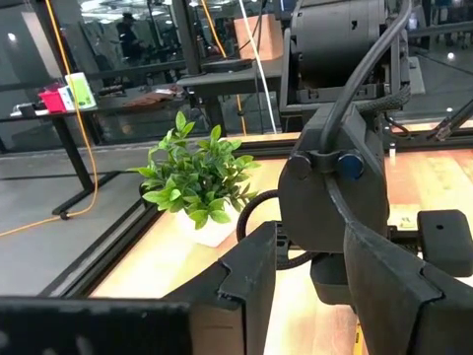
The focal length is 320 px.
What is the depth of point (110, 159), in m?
3.61
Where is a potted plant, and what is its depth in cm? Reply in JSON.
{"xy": [195, 186], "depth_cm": 41.4}
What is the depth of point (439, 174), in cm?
56.7
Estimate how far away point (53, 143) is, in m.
4.04
